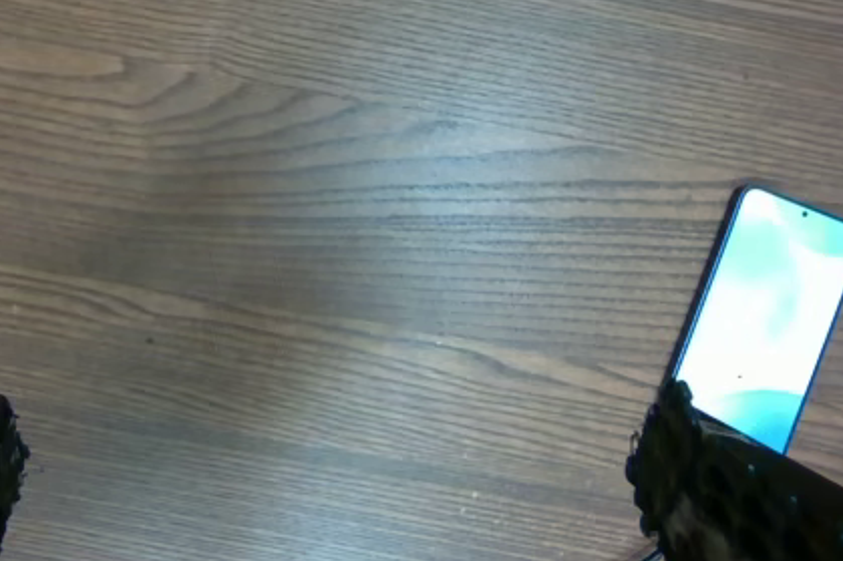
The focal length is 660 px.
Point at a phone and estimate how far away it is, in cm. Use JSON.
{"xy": [787, 254], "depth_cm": 36.2}
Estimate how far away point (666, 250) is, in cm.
36.8
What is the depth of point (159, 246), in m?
0.359
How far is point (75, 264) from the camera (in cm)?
35.8
